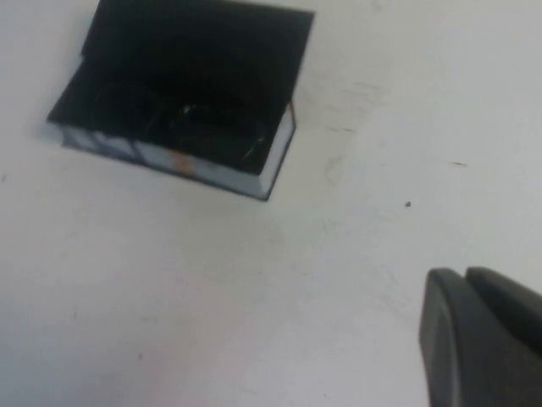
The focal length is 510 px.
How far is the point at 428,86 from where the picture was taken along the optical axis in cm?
39.5

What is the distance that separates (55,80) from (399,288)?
12.98 inches

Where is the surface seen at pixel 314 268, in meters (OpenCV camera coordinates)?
(0.030, 0.036, 0.343)

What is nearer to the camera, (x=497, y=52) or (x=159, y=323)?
(x=159, y=323)

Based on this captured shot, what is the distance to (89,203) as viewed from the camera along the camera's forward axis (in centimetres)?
38.4

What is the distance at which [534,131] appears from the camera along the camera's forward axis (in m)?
0.366

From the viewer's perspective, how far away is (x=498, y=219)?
342 mm

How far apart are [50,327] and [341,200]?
0.216m

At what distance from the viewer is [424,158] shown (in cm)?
36.8

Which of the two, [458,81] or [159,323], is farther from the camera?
[458,81]

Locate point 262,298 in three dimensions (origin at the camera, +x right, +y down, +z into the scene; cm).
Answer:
(-0.5, 5.6, 33.9)

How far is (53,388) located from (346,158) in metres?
0.251

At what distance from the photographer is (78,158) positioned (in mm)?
403

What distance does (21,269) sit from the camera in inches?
14.45

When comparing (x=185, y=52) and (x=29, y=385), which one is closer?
(x=29, y=385)

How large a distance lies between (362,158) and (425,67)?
95 millimetres

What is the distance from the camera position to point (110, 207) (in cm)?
38.0

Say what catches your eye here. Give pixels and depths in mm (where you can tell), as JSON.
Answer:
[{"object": "glasses", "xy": [182, 119]}, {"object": "case", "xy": [212, 170], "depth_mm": 354}]
